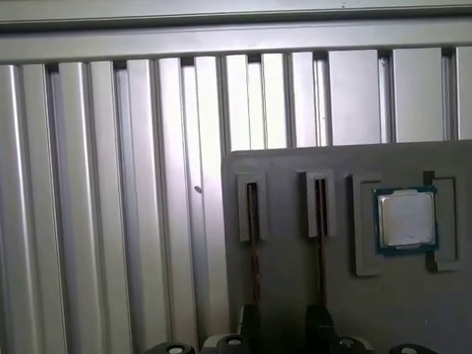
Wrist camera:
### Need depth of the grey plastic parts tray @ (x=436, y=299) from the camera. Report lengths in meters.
around 0.211 m

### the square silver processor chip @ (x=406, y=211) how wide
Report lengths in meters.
around 0.033 m

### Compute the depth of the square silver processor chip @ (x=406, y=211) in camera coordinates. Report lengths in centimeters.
around 19.7 cm

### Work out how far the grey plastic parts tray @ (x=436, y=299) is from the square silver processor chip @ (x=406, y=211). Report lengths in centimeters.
around 6.1 cm

